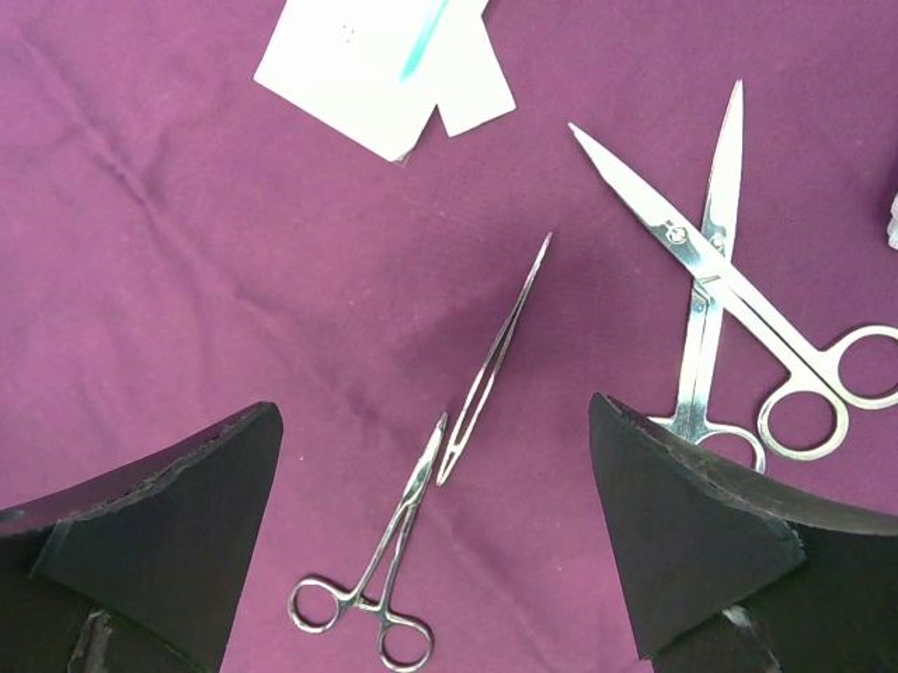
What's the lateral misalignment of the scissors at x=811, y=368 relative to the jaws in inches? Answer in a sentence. To be in line with the scissors at x=811, y=368, the fingertips should slide 4.8 in to the right.
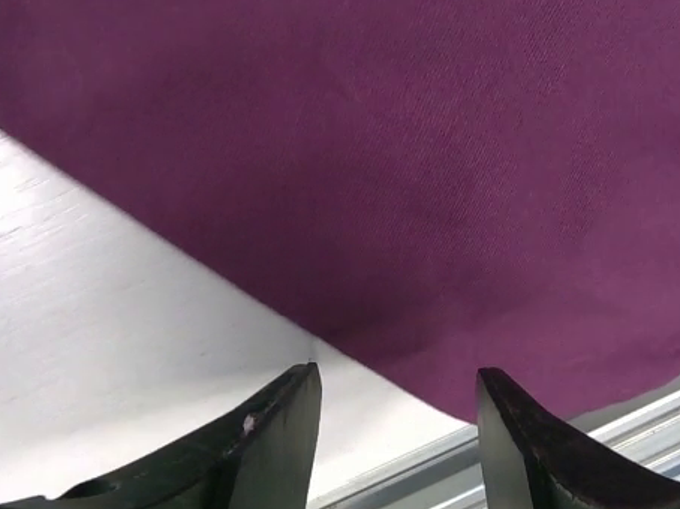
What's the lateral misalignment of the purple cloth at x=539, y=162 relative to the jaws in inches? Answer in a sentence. To be in line with the purple cloth, the fingertips should slide 1.3 in to the right.
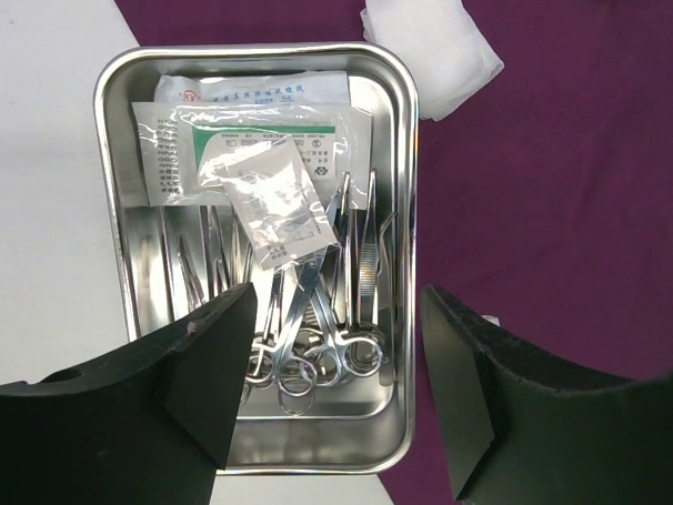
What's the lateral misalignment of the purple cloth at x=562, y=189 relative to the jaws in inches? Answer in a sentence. To be in line with the purple cloth, the fingertips should slide 5.2 in to the right.
